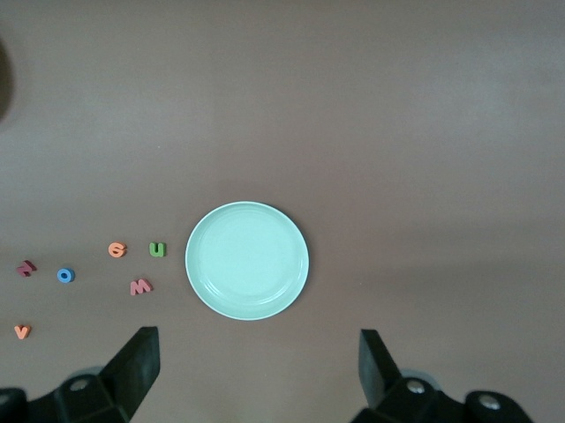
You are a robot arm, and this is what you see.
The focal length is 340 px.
Measure the straight-line distance from point (305, 121) to point (61, 394). Measure in centimeters. Leave out the unit. 48.5
Measure the straight-line distance from point (470, 352) to the green plate at pixel (247, 259). Measure in centimeters. Leave out the unit. 41.3
Measure the straight-line distance from point (62, 196) to point (462, 285). Measure in centimeters. Leave out the unit. 68.4
Measure the straight-line distance from point (406, 254) to point (158, 225). Measure in centimeters. Leave out the unit. 41.3
I want to know how far point (470, 352) is from the camera. Measure in centimeters. Leave out the unit. 57.8
